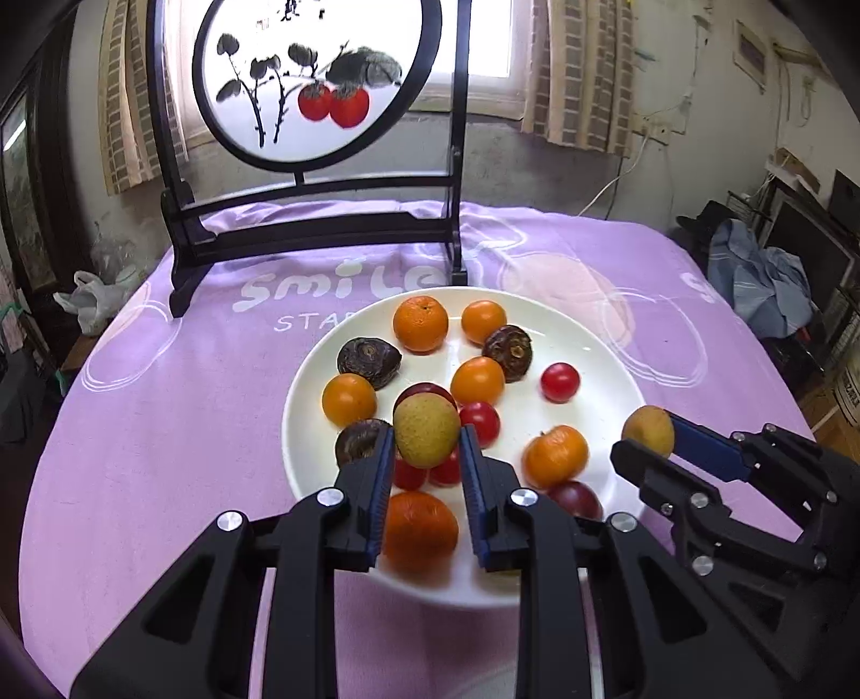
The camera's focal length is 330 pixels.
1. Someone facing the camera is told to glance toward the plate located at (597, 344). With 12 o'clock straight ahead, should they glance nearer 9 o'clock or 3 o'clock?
9 o'clock
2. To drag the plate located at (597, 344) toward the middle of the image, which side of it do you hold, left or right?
left
